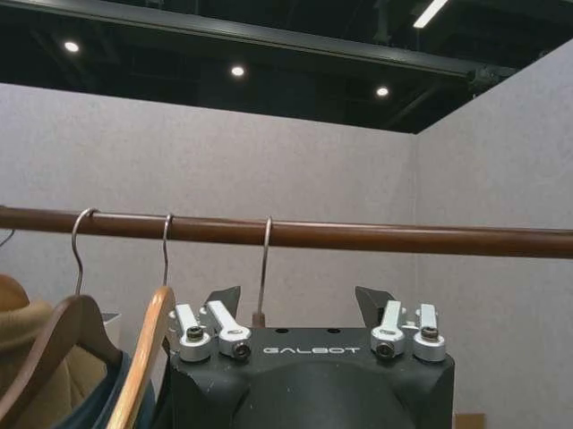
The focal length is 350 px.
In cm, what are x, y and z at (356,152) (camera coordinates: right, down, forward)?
(44.7, -38.7, 211.3)

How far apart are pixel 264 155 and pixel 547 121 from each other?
51.42 inches

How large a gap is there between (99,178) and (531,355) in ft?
6.87

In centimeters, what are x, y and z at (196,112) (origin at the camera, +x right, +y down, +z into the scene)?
(-46.1, -56.1, 187.7)

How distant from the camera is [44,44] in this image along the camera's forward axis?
13.816 feet

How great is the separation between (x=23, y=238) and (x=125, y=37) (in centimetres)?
350.2

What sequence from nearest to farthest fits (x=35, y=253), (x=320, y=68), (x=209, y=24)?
(x=35, y=253)
(x=209, y=24)
(x=320, y=68)

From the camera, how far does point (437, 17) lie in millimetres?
3817

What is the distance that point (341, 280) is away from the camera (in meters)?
2.01

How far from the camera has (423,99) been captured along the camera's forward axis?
180.90 inches

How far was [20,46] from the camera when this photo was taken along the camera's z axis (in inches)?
190.82

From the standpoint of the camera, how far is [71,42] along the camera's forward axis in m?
4.21

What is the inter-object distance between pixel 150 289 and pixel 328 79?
4.70 metres

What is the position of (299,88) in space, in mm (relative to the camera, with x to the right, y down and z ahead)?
(265, -2013, 5476)

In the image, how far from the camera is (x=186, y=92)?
5.30 metres

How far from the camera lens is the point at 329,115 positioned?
553.8 centimetres

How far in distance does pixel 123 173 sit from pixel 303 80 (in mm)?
4243

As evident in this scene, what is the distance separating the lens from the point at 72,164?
1843 millimetres

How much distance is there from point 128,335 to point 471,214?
1.80m

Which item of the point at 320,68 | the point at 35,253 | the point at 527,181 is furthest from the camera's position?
the point at 320,68

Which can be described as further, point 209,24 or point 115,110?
point 209,24

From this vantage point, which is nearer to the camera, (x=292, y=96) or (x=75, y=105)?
(x=75, y=105)

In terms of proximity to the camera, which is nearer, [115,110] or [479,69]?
[115,110]
